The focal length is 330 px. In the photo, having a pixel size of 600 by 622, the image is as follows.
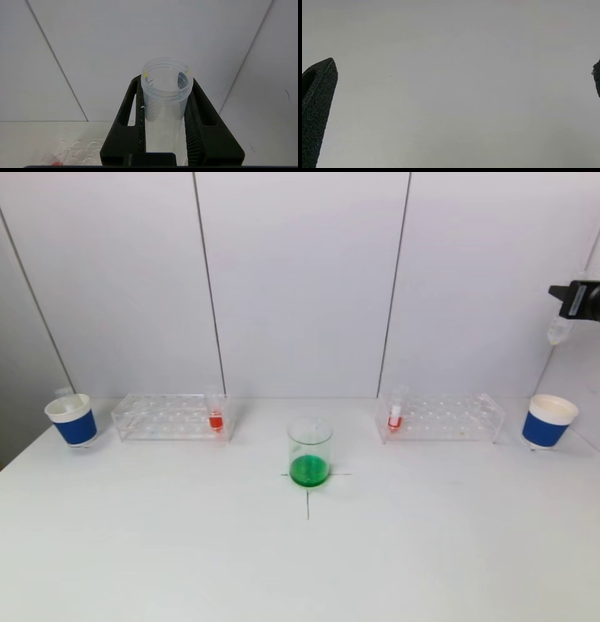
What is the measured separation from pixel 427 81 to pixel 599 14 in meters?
0.228

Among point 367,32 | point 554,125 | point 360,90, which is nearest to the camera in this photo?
point 554,125

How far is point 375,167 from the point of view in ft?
0.805

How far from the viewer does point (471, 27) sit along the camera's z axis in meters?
0.381

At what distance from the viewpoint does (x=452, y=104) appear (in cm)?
29.1

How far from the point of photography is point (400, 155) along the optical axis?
0.252 metres

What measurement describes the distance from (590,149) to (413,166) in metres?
0.135

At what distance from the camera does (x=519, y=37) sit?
36.2 cm

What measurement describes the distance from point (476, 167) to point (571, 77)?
13.5 cm

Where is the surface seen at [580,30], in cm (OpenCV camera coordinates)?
(14.5, -6.0, 36.6)

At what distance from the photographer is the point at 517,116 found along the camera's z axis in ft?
0.907

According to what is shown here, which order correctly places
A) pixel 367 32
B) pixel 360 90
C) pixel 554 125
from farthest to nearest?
pixel 367 32 → pixel 360 90 → pixel 554 125

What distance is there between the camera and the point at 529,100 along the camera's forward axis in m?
0.290

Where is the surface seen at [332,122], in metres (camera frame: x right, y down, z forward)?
(-0.103, 0.033, 0.281)

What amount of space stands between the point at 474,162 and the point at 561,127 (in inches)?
3.08

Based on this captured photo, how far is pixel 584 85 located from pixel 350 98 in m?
0.216

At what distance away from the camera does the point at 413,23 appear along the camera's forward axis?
1.296 feet

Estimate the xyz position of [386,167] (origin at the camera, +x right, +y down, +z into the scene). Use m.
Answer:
(-0.049, 0.063, 0.245)

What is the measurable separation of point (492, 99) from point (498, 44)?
0.279 feet

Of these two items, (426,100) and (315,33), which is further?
(315,33)

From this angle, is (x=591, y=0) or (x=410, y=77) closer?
(x=410, y=77)

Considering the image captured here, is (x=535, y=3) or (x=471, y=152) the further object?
(x=535, y=3)

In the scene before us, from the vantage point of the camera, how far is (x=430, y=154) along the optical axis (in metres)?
0.252
